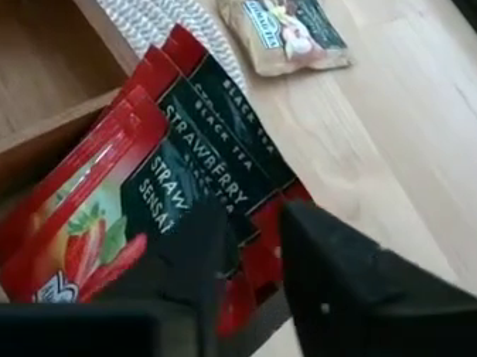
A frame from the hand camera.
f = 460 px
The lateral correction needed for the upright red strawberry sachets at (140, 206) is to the left.
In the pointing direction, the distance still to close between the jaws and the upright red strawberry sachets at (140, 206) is 2 centimetres.
